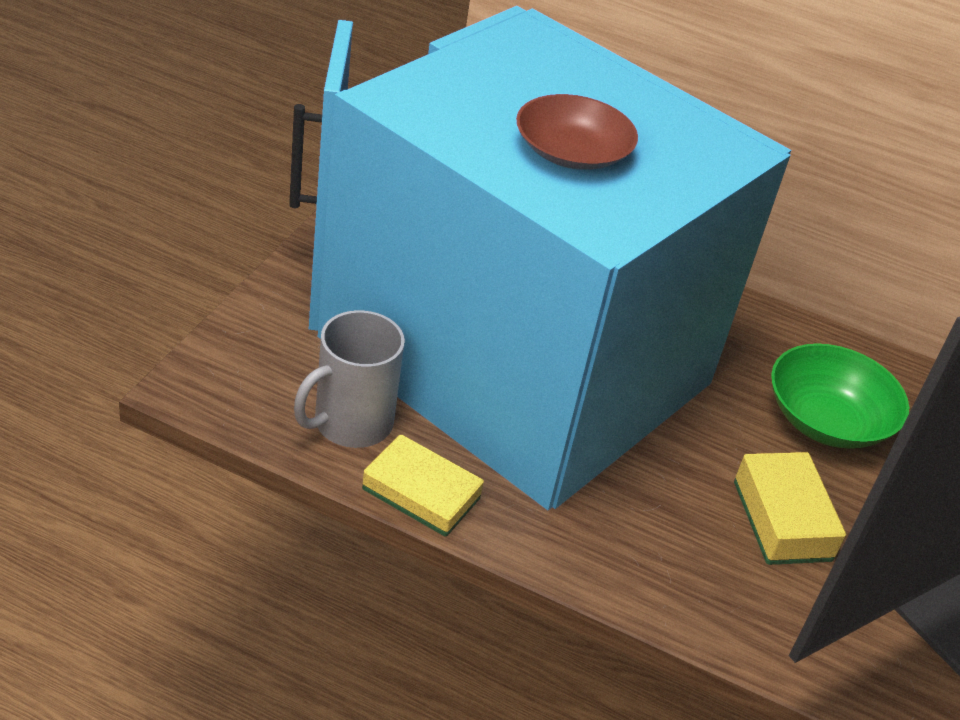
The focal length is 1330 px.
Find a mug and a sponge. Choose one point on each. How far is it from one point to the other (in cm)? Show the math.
Mug: at (355, 388), depth: about 121.0 cm
Sponge: at (422, 485), depth: about 120.4 cm
Difference across the image: about 10.7 cm
Depth difference = 121.0 - 120.4 = 0.6 cm
Distance = sqrt(difference across the image^2 + depth difference^2) = sqrt(10.7^2 + 0.6^2) = 10.7 cm
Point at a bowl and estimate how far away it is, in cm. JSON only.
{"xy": [838, 395], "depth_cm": 140.4}
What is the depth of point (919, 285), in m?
1.724
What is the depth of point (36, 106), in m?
2.682
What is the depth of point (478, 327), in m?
1.186
